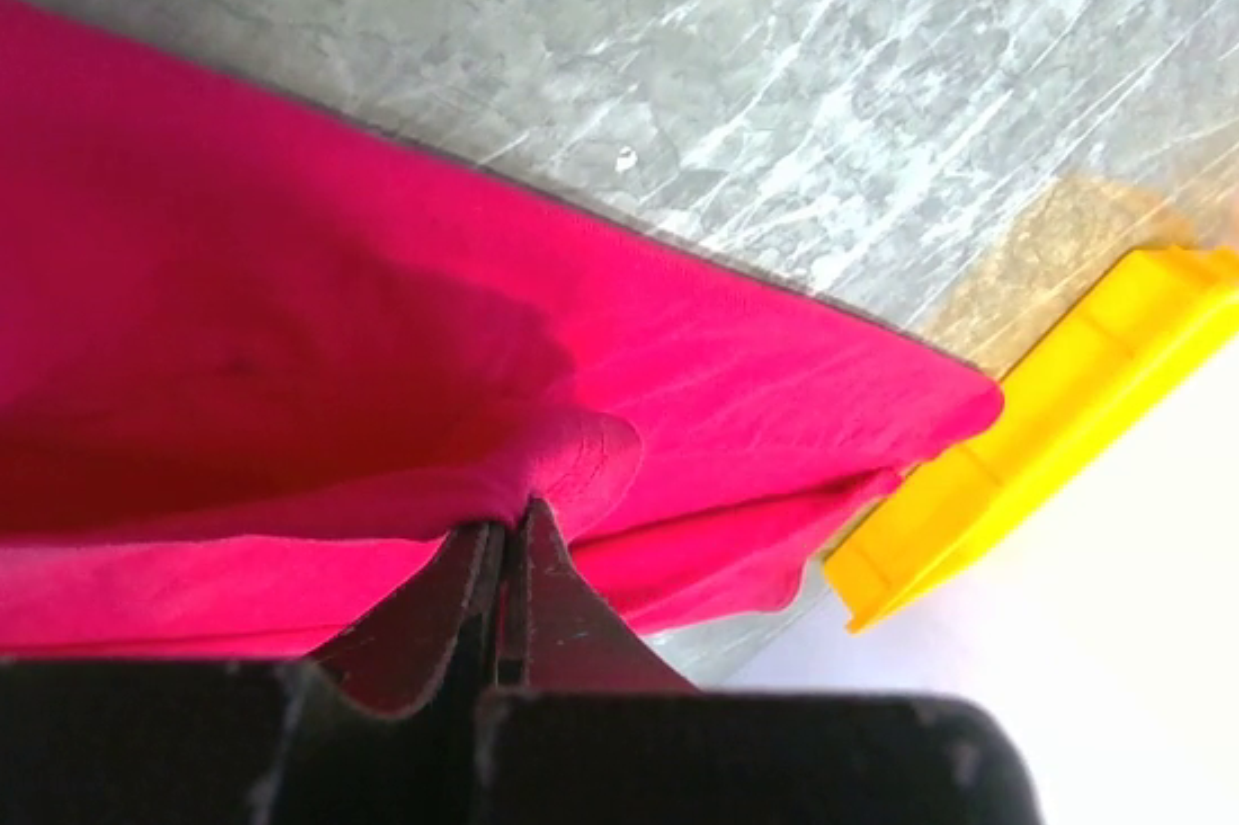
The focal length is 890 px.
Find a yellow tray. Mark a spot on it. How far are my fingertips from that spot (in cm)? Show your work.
Where the fingertips would meet: pixel (515, 514), depth ≈ 14.9 cm
Yellow tray: pixel (1163, 312), depth ≈ 54.5 cm
Forward = object depth - fingertip depth = 54.5 - 14.9 = 39.6 cm
Right of the fingertips ≈ 38.9 cm
Down from the fingertips ≈ -7.8 cm
Total distance = √(forward² + right² + down²) = √(39.6² + 38.9² + (-7.8)²) = 56.1 cm
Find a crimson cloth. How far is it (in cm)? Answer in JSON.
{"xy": [190, 348], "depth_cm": 17.1}
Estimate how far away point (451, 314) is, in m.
0.208
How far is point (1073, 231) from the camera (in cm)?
46.3
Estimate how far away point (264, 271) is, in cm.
16.8
